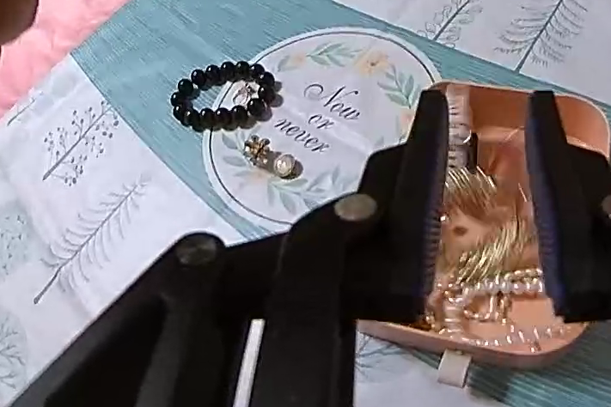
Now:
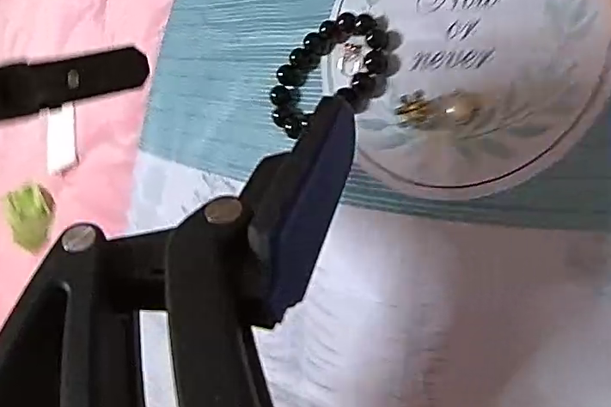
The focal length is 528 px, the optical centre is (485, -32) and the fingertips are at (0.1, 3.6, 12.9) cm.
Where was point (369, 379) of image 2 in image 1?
[113, 292]
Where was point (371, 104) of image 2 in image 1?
[236, 129]
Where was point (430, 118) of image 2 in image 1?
[263, 160]
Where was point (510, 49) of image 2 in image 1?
[337, 152]
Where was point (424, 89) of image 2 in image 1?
[271, 141]
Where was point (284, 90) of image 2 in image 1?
[190, 85]
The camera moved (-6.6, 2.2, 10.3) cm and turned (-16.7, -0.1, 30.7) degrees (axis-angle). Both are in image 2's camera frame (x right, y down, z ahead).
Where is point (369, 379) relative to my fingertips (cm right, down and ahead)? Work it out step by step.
Match in image 1: (113, 292)
Lens distortion: too large to triangulate
Depth by eye ~ 22.5 cm
Right of the camera ~ -6.5 cm
Down from the camera ~ 23.2 cm
From the fingertips = (right, down, depth) - fingertips = (-6.5, 23.2, 22.5) - (0.1, 3.6, 12.9) = (-6.6, 19.6, 9.6) cm
Between the fingers? no
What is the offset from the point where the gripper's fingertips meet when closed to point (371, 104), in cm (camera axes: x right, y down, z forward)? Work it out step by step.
Match in image 1: (236, 129)
Lens distortion: too large to triangulate
Depth by eye ~ 31.2 cm
Right of the camera ~ -7.0 cm
Down from the camera ~ 8.4 cm
From the fingertips = (right, down, depth) - fingertips = (-7.0, 8.4, 31.2) - (0.1, 3.6, 12.9) = (-7.1, 4.8, 18.3) cm
Between the fingers? no
